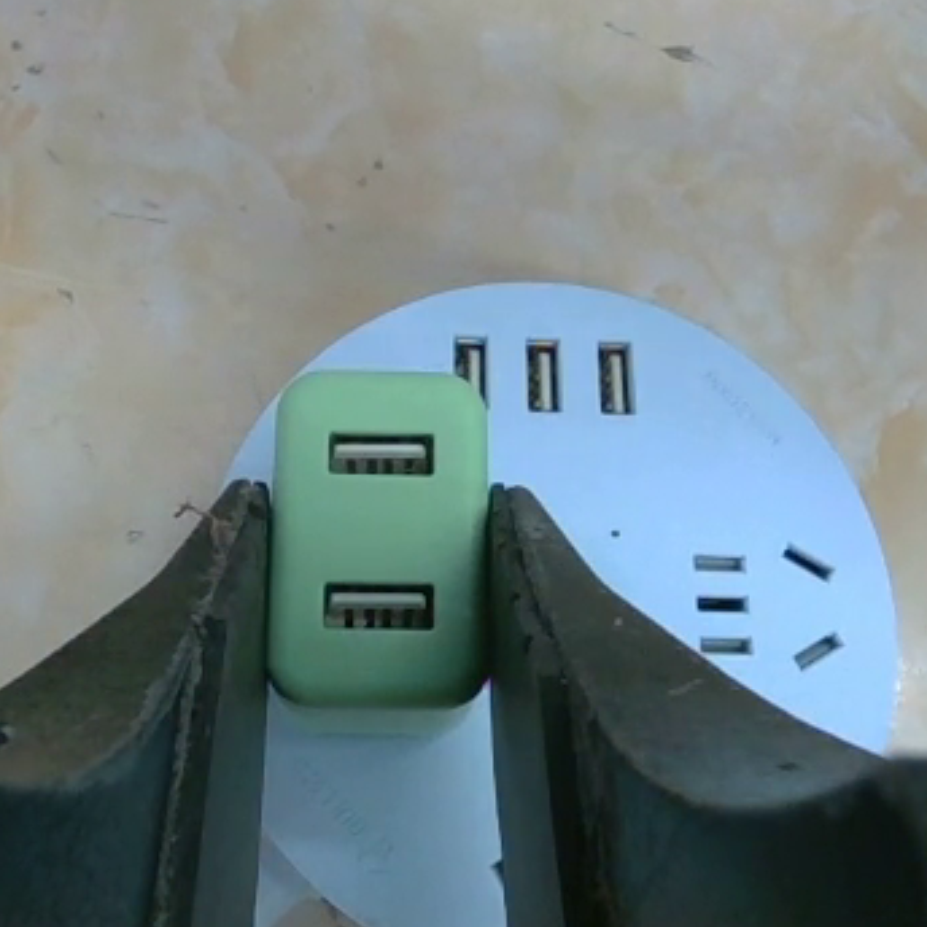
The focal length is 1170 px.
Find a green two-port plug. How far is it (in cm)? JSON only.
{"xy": [384, 432], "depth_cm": 13.9}
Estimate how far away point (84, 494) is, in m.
0.210
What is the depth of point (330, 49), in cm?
25.4
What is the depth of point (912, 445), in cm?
22.7
